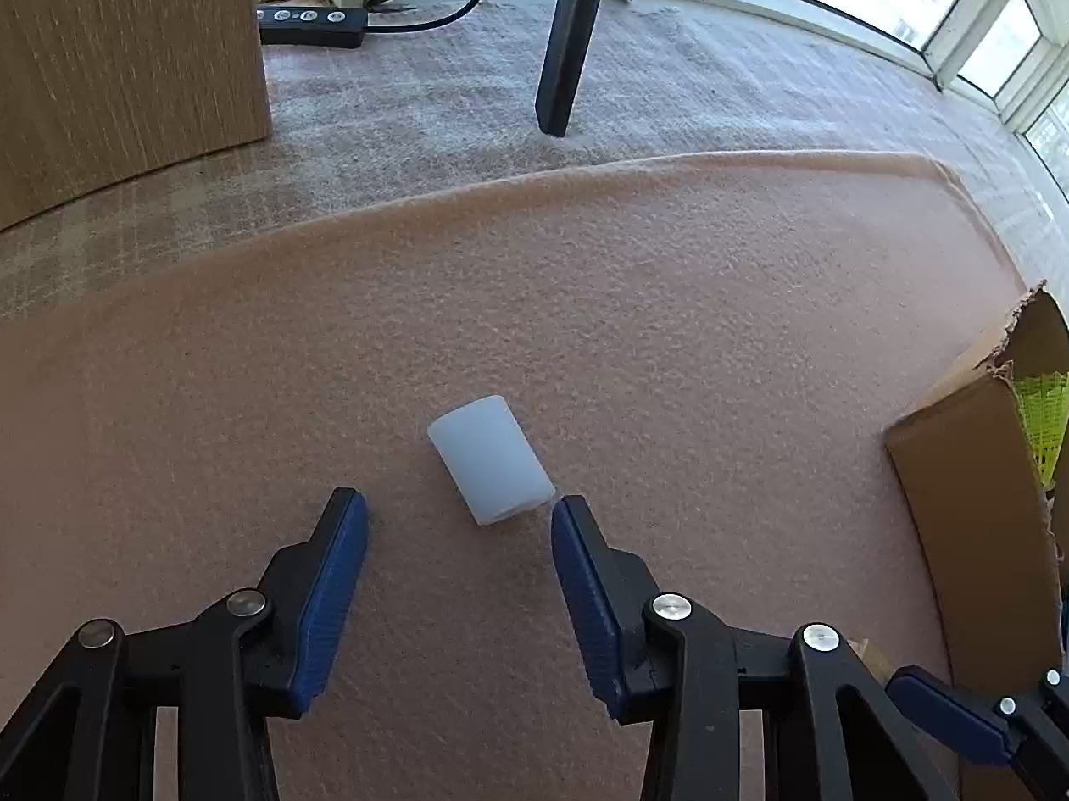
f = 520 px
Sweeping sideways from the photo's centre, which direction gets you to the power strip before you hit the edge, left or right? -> Left.
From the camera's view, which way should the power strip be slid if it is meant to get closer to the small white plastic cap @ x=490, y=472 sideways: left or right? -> Right.
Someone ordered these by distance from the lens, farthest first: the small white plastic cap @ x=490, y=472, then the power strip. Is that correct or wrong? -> Wrong.
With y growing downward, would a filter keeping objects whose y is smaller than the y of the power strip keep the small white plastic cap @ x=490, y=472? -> No.
